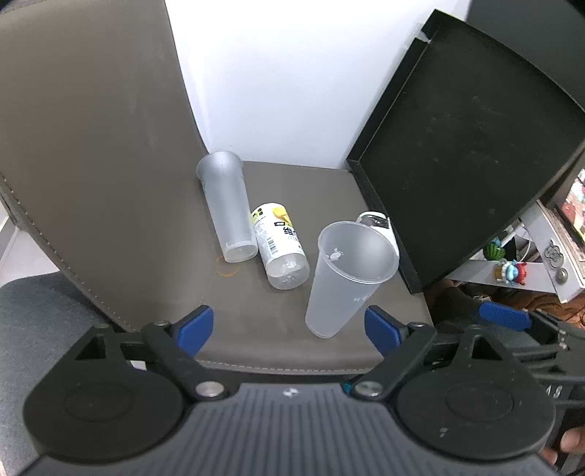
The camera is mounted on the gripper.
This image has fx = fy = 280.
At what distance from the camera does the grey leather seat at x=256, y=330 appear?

About 35.1 centimeters from the camera.

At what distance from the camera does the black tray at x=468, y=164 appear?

About 33.6 centimeters from the camera.

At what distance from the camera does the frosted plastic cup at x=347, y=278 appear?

About 24.2 centimeters from the camera.

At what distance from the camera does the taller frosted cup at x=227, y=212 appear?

About 40.3 centimeters from the camera.

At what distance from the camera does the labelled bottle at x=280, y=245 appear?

About 37.5 centimeters from the camera.

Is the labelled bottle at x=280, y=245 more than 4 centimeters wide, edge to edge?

Yes.

